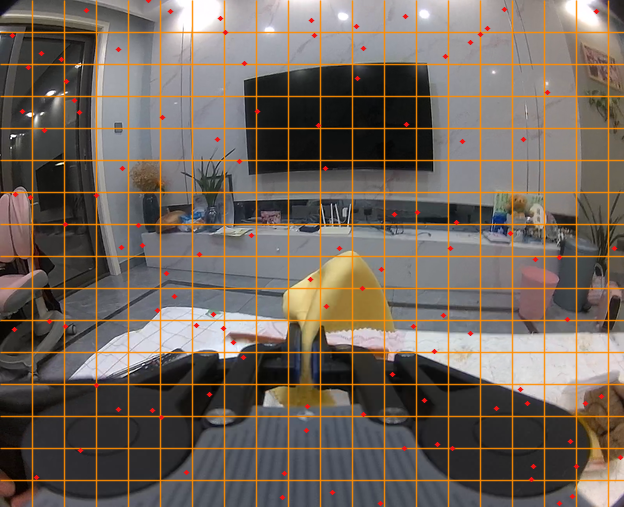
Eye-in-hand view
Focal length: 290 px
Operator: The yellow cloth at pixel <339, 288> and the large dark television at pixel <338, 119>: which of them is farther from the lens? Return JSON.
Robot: {"estimate": "large dark television"}
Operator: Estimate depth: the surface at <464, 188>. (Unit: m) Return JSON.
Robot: {"estimate_m": 1.64}
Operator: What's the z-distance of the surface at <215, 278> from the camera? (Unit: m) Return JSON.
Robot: {"estimate_m": 2.01}
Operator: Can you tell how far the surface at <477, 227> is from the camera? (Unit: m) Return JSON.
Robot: {"estimate_m": 1.70}
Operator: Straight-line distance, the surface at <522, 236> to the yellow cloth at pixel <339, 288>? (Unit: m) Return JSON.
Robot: {"estimate_m": 1.89}
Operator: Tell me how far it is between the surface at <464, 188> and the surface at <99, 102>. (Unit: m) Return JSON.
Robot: {"estimate_m": 2.81}
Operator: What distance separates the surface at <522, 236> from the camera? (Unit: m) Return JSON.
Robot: {"estimate_m": 1.47}
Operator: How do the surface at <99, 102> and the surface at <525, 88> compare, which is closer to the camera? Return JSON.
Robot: {"estimate": "surface at <525, 88>"}
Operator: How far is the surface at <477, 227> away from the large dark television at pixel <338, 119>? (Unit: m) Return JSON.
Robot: {"estimate_m": 1.14}
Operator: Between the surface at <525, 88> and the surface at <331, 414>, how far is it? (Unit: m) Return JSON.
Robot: {"estimate_m": 2.20}
